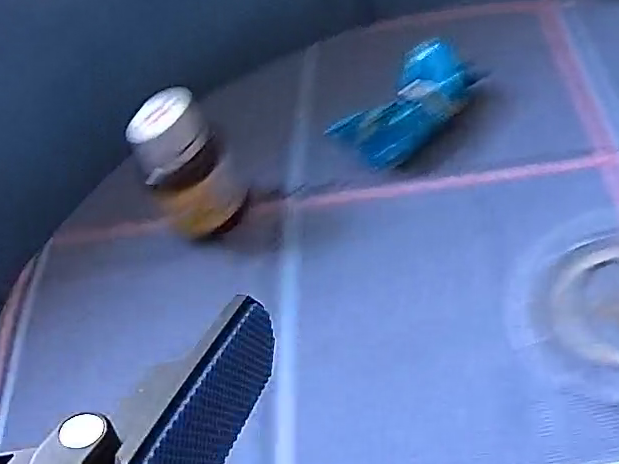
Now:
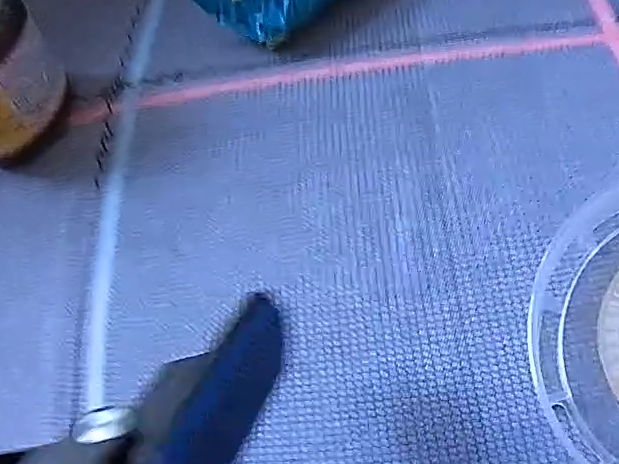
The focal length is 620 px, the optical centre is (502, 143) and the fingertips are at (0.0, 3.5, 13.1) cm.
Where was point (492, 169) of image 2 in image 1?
[532, 242]
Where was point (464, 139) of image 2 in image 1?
[515, 226]
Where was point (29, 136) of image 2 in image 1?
[219, 223]
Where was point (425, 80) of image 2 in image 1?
[491, 190]
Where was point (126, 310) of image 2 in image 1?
[301, 334]
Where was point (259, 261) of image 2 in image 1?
[389, 300]
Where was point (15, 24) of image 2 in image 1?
[216, 147]
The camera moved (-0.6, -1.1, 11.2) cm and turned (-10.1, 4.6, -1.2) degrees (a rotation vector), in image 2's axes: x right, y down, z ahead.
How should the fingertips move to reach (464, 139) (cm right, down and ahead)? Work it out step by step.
Same point in image 1: (515, 226)
Lens distortion: small
With the camera's turn undone = (515, 226) rotated by (10.1, -4.6, 1.2) degrees = (465, 116)
Parallax in y = 116 − 139 = -23 px
Pixels from centre = 116 − 143 = -27 px
Depth = (focal length × move down − pixels from centre × move ahead) / parallax = (620 × (-1.1) − (-27) × 11.2) / (-23) = (-682 − (-302.4)) / (-23) = -379.6 / (-23) = 16.5 cm
Right of the camera = (x − centre x) × depth / focal length = (464 − 502) × 16.5 / 620 = -1.0 cm
Down from the camera = (y − centre y) × depth / focal length = (139 − 143) × 16.5 / 620 = -0.1 cm
Offset = (right, down, depth) − fingertips = (-1.0, -0.1, 16.5) − (0.0, 3.5, 13.1) = (-1.0, -3.6, 3.4) cm
Is that point where the fingertips would close? no
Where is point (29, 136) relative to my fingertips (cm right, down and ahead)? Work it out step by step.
Same point in image 1: (219, 223)
Lens distortion: too large to triangulate
Depth by eye ≈ 15.9 cm
Right of the camera ≈ -15.5 cm
Down from the camera ≈ -0.2 cm
Offset = (right, down, depth) − fingertips = (-15.5, -0.2, 15.9) − (0.0, 3.5, 13.1) = (-15.5, -3.7, 2.8) cm
Is that point where the fingertips would close? no
